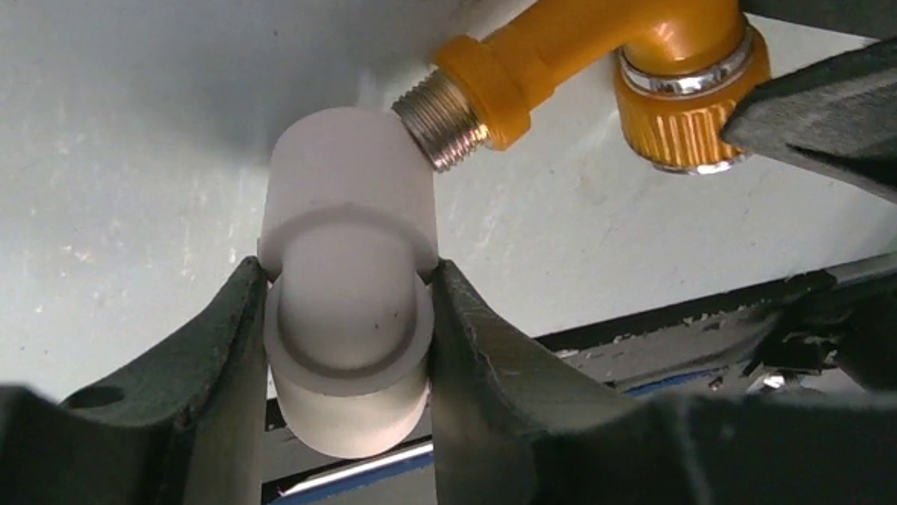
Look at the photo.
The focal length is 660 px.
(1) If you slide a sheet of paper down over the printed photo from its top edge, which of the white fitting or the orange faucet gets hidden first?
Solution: the orange faucet
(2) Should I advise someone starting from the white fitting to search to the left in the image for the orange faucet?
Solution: no
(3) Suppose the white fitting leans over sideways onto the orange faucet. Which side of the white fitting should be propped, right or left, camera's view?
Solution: right
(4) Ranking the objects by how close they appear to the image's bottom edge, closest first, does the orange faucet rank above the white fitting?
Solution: no
